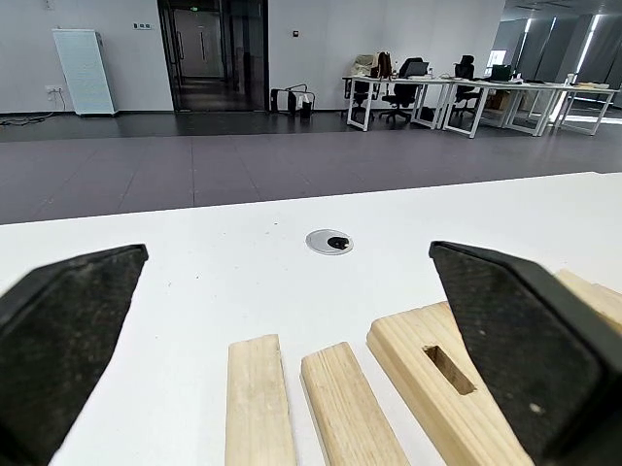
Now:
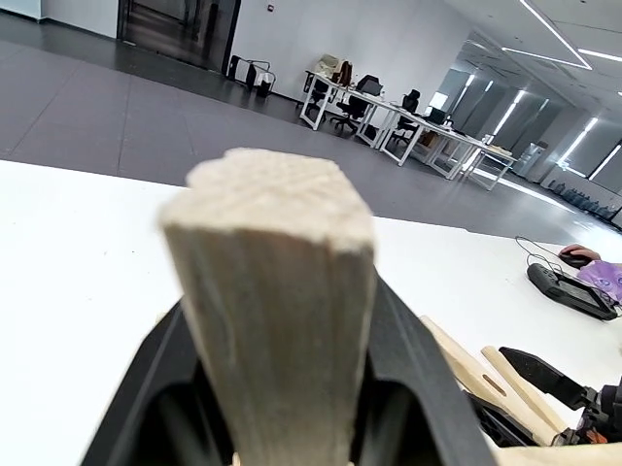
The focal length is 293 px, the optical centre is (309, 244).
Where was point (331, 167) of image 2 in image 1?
moved
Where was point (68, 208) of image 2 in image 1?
hidden
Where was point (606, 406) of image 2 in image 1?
out of view
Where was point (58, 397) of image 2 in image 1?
out of view
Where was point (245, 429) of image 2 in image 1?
out of view
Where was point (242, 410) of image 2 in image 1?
out of view
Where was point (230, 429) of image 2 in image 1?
out of view
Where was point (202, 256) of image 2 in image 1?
moved
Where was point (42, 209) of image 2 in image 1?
hidden
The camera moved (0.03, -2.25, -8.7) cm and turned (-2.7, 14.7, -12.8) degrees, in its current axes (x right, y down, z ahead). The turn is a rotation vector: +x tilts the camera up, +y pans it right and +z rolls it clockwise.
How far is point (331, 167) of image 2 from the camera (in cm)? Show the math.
In image 1: it moved, so can't triangulate
Estimated depth ~ 7.3 cm
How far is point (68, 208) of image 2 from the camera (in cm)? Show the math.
In image 1: hidden, so can't triangulate
Estimated depth ~ 34.4 cm
